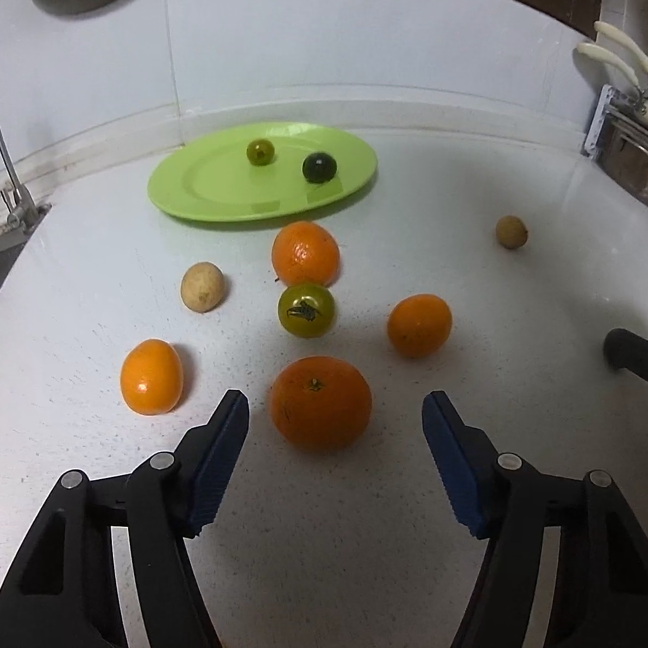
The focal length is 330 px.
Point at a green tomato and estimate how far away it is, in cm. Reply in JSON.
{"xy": [307, 308], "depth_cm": 16.1}
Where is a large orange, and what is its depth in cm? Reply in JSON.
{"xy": [319, 398], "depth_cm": 11.9}
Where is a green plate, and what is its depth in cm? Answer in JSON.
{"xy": [207, 181], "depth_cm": 28.3}
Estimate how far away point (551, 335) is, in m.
0.18
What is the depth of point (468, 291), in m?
0.20
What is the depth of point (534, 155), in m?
0.41
